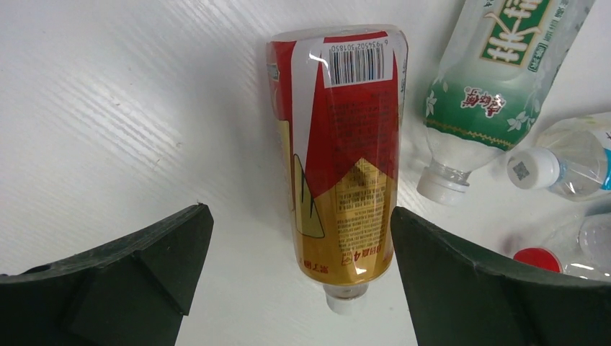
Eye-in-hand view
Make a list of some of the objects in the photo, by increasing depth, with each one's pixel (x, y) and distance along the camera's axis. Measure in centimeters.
- red and yellow bottle: [338, 94], 13.9 cm
- clear bottle with white cap: [501, 62], 16.5 cm
- clear bottle with white cap: [570, 159], 22.5 cm
- clear bottle with red cap: [581, 248], 32.2 cm

